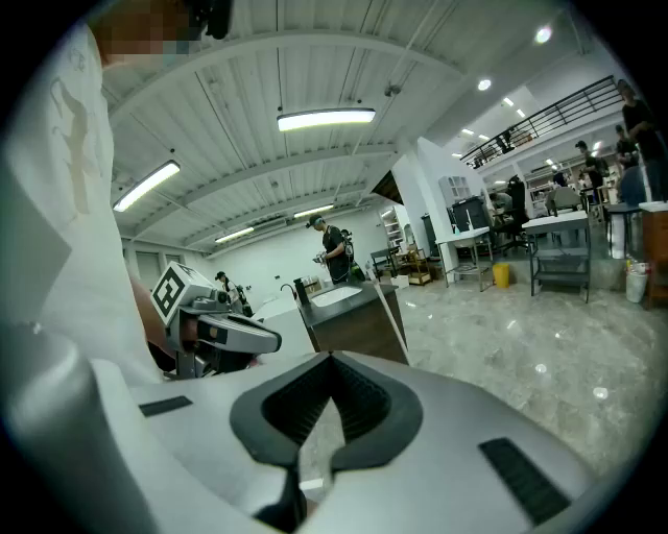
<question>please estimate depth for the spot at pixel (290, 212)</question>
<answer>440 cm or so.</answer>
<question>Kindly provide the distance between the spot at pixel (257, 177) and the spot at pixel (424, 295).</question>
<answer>I'd say 333 cm.</answer>
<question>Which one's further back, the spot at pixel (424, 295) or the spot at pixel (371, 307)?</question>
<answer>I'd go with the spot at pixel (424, 295).</answer>
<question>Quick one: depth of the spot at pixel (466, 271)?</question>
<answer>It's 196 cm away.</answer>
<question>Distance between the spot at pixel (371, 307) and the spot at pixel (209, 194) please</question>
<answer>297 cm or so.</answer>
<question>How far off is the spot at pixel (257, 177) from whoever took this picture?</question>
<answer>223 cm or so.</answer>
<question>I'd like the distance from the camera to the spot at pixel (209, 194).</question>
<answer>Looks like 204 cm.</answer>
